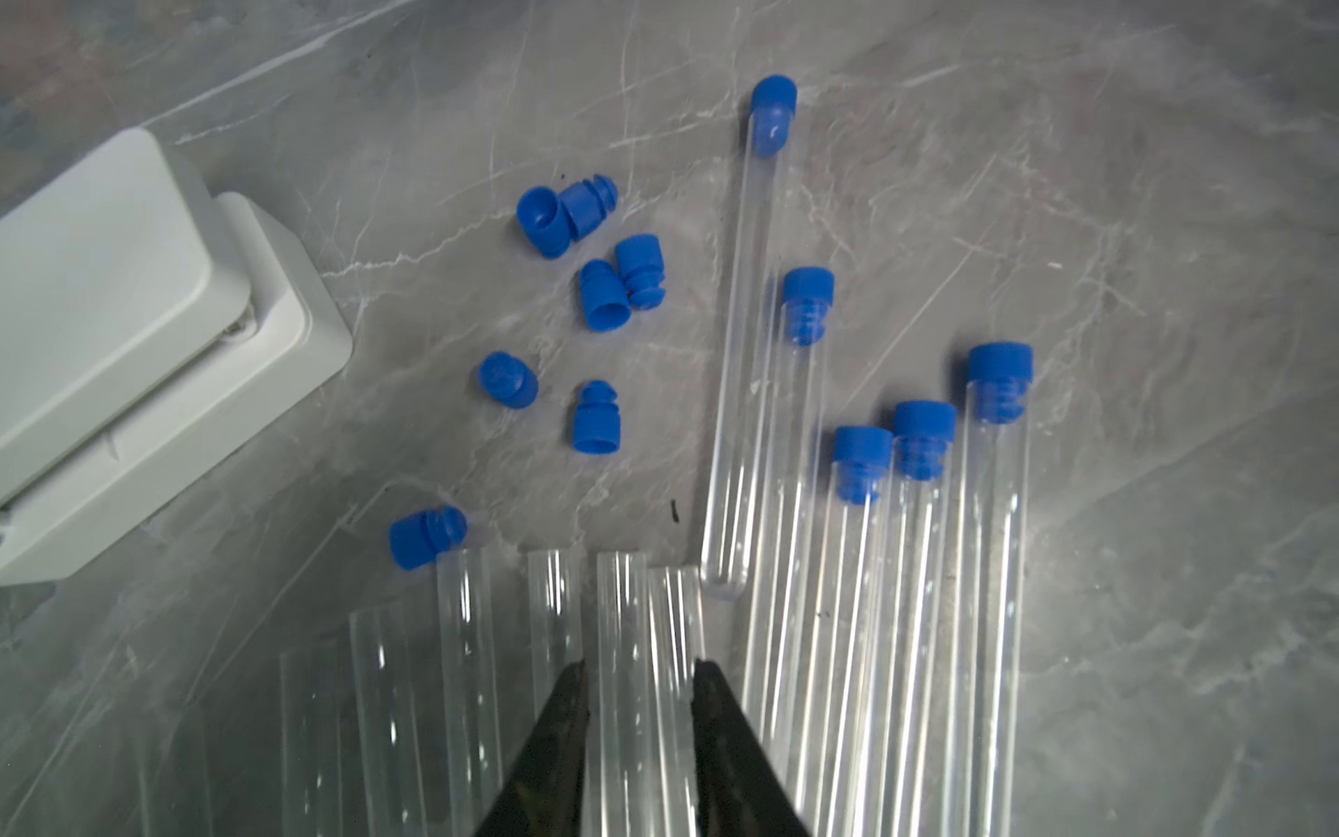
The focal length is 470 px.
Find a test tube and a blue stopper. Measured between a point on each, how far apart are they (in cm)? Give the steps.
Test tube: pixel (741, 396), depth ≈ 15.5 cm
Blue stopper: pixel (429, 533), depth ≈ 14.6 cm
Difference in the image plane ≈ 10.7 cm
Depth difference = 15.5 - 14.6 = 0.9 cm
Total distance = sqrt(difference in the image plane^2 + depth difference^2) = sqrt(10.7^2 + 0.9^2) = 10.7 cm
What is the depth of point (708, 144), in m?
0.17
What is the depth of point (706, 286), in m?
0.16
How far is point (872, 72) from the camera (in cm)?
17.0
